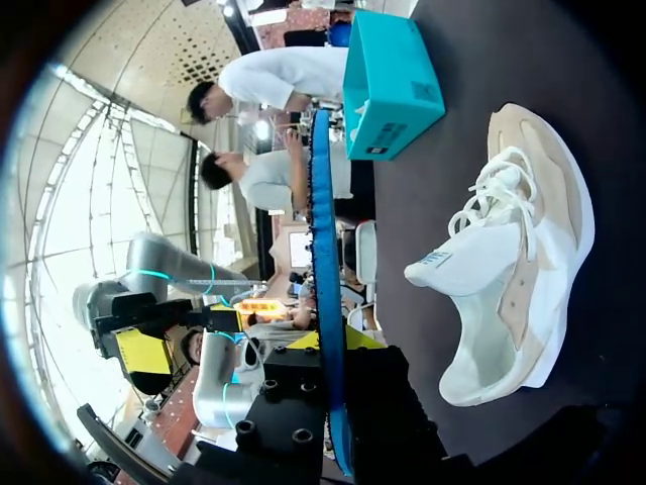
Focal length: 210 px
> Which is more close to camera, the surface at column 394, row 255 or the surface at column 426, row 116?
the surface at column 426, row 116
> Report the depth value at the surface at column 498, row 152.
about 133 mm
> How far does the surface at column 467, row 271 lie from the point of view of this shot?
about 98 mm
